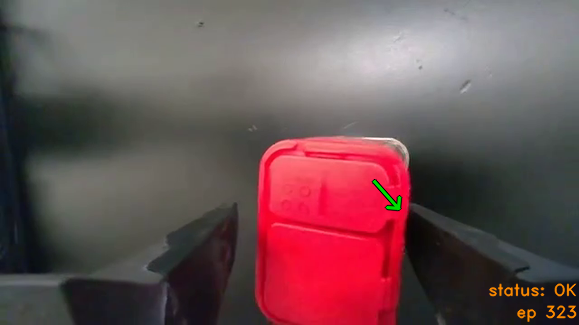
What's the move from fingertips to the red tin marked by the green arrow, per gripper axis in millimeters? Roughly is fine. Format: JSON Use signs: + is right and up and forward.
{"right_mm": 18, "up_mm": 16, "forward_mm": -25}
